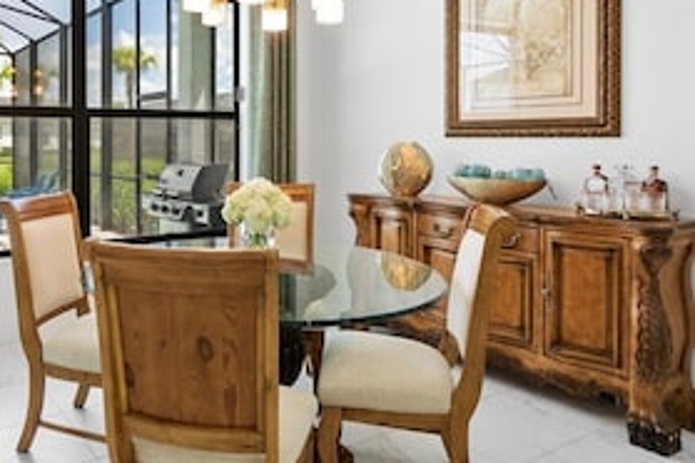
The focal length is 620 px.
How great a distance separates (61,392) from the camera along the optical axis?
9.02ft

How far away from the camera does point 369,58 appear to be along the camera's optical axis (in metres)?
4.04

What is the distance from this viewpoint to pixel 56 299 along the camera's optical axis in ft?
7.53

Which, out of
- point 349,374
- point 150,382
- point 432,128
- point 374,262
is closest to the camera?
point 150,382

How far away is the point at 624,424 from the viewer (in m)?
2.96

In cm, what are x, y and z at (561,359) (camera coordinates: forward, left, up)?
(300, -83, -50)

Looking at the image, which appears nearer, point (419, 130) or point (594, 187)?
point (594, 187)

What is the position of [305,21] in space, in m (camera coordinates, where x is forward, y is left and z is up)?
(4.35, 0.32, 1.51)

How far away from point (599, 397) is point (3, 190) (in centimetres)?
314

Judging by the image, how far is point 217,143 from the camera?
4297 mm

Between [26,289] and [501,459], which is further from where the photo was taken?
[501,459]

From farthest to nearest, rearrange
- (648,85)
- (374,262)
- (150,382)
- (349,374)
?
(648,85) > (374,262) > (349,374) > (150,382)

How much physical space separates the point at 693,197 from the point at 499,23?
118 centimetres

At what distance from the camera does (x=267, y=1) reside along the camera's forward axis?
7.30ft

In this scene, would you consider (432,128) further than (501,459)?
Yes

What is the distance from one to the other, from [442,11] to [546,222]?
55.8 inches

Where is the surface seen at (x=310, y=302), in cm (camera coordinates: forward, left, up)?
(194, 13, -20)

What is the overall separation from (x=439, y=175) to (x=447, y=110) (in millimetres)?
370

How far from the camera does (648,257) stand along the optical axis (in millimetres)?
2667

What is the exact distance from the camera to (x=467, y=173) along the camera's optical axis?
130 inches

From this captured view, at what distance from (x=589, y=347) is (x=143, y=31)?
2.97 metres

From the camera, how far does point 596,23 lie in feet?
10.0

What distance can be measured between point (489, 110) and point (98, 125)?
7.45 ft
